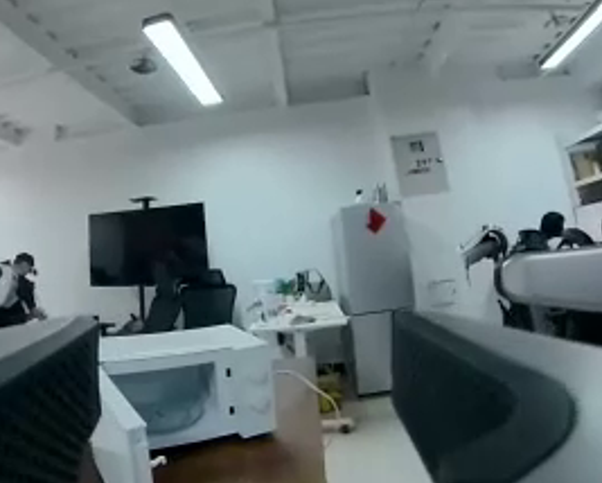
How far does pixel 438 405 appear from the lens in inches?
3.10

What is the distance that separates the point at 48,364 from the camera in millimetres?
60

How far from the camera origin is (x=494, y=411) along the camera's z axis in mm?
61

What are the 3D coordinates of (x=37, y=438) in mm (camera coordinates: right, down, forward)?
(-51, 45, 56)

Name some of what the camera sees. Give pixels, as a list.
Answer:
- microwave (188, 384)

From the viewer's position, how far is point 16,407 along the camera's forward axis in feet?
0.166

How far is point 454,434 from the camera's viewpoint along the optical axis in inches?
2.88

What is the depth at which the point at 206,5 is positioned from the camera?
2.013m

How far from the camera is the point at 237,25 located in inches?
88.53

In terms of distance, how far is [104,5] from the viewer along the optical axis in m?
1.788
